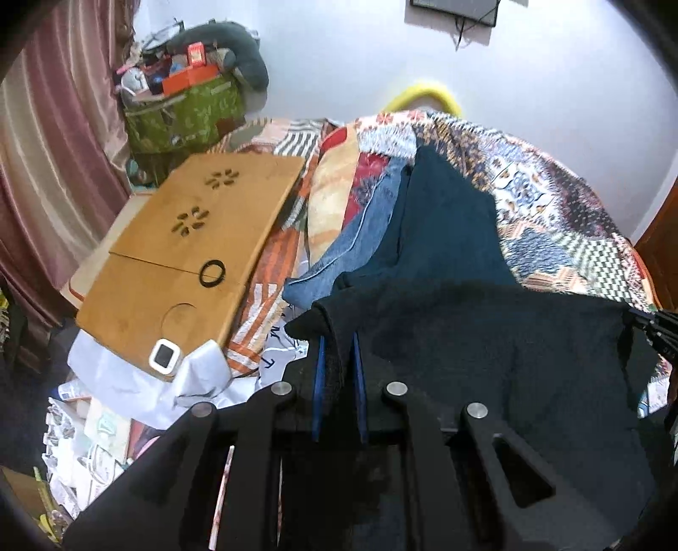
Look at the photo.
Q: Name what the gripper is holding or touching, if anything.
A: Dark fabric
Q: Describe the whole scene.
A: A cluttered indoor space is seen from above a black gripper, with dark cloth and blue denim heaped over colorful patterned fabric. A wooden board with cut-out designs lies to the left, near striped curtains and a green container piled with odds and ends. A pale wall rises behind everything.
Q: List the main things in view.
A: Dark cloth, denim, patterned fabric, wooden board, curtain, green container, gripper
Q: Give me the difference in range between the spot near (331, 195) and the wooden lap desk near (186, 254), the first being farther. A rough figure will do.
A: The spot near (331, 195) is 0.07 m farther back.
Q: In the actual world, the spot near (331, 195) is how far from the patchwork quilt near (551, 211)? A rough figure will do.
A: Somewhere around 0.49 m.
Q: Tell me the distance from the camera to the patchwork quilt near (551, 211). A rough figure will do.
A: Roughly 0.43 m from the viewpoint.
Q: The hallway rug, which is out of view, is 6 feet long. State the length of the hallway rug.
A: The hallway rug is 6 feet long.
